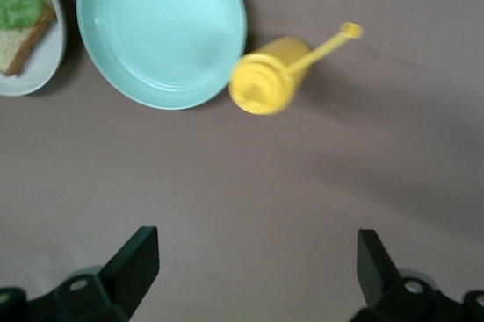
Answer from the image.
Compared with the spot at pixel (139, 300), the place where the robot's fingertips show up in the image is higher.
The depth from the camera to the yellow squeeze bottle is 24.1 centimetres.
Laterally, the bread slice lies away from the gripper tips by 31.7 centimetres to the left.
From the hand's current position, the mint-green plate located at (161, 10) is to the left.
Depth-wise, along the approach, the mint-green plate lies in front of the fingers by 24.7 centimetres.
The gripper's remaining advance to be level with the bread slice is 27.5 centimetres.
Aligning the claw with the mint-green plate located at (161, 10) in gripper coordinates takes 12.8 centimetres to the left and 15.0 centimetres up.
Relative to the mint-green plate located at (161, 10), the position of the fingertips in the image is lower.
